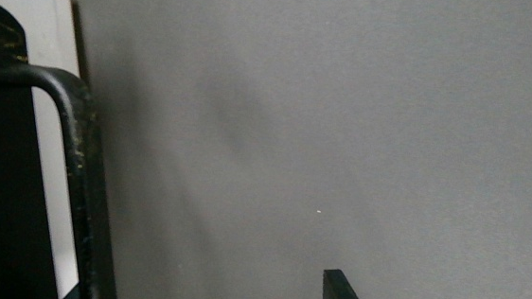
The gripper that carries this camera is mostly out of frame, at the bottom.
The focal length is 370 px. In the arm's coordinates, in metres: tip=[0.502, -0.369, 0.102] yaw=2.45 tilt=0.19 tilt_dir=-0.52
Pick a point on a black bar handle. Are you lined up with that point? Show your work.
Black bar handle: pixel (76, 210)
Where the gripper would land: (255, 222)
Error right in the image ≈ -0.032 m
Error up in the image ≈ 0.051 m
Image right, in the arm's axes = (cos(yaw), sin(yaw)) = (cos(2.45), sin(2.45)) = (-0.770, 0.638)
Image up, in the arm's axes = (-sin(yaw), cos(yaw)) = (-0.638, -0.770)
Move = error right × image right + error up × image up = -0.032 × (-0.770, 0.638) + 0.051 × (-0.638, -0.770) = (-0.008, -0.060) m
Goal = tip + move = (0.502, -0.369) + (-0.008, -0.060) = (0.494, -0.429) m
Length of the move = √((-0.008)² + (-0.060)²) = 0.061 m
Lined up (within 0.02 m)? 0.061 ≥ 0.02, so no
